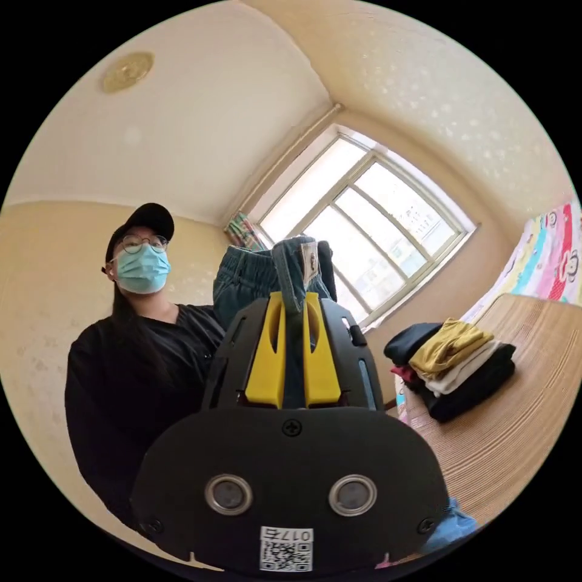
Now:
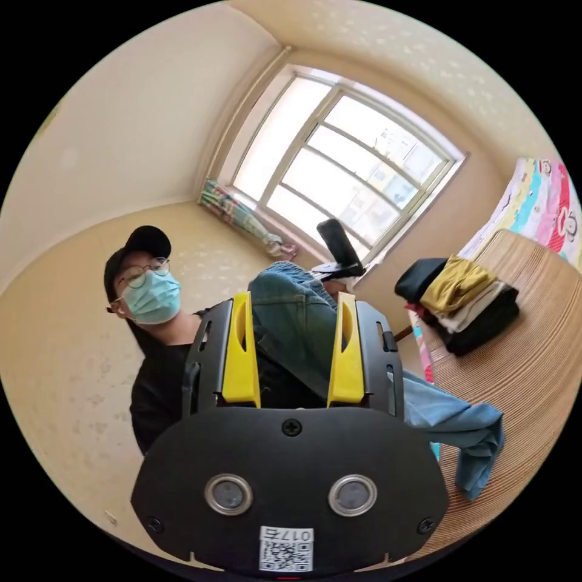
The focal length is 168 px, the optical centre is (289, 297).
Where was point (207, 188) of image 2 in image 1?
[236, 219]
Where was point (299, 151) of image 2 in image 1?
[325, 208]
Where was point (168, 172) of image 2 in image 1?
[209, 193]
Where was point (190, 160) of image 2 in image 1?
[230, 189]
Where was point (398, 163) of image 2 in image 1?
[411, 232]
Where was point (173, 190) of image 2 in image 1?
[208, 210]
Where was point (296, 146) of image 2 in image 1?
[324, 202]
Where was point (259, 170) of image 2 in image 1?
[286, 217]
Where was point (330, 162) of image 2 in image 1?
[349, 223]
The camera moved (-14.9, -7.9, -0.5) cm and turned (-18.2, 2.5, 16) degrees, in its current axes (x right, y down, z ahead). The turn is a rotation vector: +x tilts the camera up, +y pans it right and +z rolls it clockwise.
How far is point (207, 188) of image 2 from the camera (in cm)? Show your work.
Same point in image 1: (236, 219)
Lens distortion: too large to triangulate
Estimated depth ≈ 170.8 cm
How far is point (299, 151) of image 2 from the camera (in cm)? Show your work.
Same point in image 1: (325, 208)
Lens distortion: too large to triangulate
Estimated depth ≈ 144.4 cm
